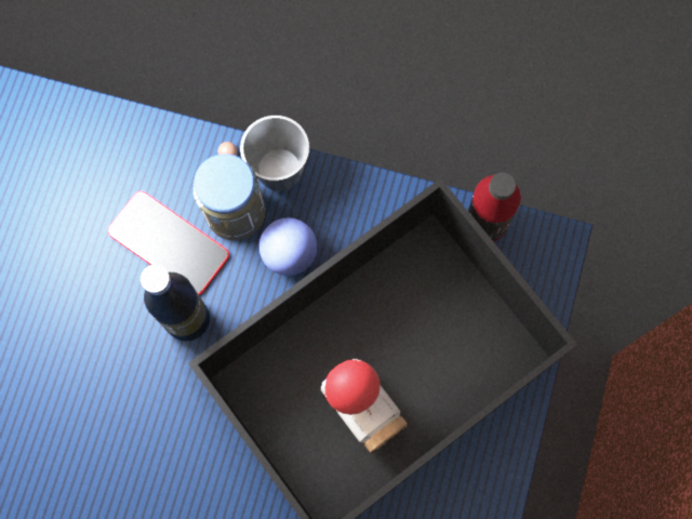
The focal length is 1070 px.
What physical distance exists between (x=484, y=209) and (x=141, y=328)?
0.47 meters

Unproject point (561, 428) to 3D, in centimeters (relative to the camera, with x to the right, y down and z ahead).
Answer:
(43.5, 34.1, 214.8)

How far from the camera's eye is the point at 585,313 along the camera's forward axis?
2206 mm

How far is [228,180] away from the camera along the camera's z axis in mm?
1300

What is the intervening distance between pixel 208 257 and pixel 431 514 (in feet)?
1.43

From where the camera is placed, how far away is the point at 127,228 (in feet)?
4.64

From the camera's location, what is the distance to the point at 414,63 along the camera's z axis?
7.697 ft

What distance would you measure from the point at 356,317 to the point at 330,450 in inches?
6.85

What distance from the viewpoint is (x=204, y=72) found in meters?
2.35

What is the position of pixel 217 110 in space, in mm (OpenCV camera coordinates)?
(-279, -324, 2323)

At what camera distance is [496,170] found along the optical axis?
7.492 feet

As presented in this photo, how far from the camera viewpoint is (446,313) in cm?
138.7

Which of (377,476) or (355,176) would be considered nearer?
(377,476)

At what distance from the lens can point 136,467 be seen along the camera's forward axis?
52.96 inches

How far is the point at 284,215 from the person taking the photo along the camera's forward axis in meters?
1.43

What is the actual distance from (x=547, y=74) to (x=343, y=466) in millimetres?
1280

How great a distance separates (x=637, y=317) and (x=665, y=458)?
0.67 metres

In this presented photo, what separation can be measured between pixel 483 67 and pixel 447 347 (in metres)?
1.12

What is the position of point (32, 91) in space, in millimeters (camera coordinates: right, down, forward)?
(-432, -232, 1472)
